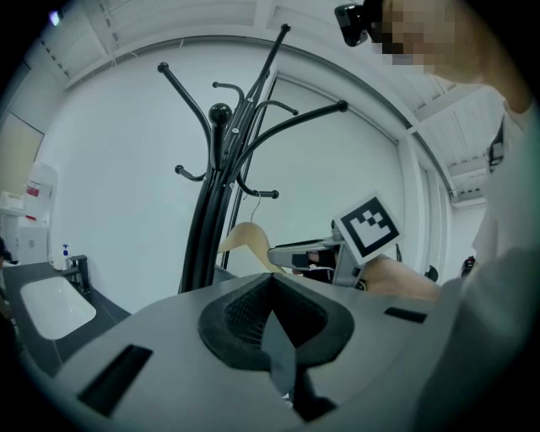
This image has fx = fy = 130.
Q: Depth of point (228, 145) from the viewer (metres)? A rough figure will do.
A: 0.20 metres
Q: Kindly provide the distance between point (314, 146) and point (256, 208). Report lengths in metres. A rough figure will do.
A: 0.58 metres
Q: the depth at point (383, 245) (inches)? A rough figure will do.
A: 4 inches
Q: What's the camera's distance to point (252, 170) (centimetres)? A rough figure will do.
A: 68 centimetres
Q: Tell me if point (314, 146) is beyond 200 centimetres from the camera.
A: no
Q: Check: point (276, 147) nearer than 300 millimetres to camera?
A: no
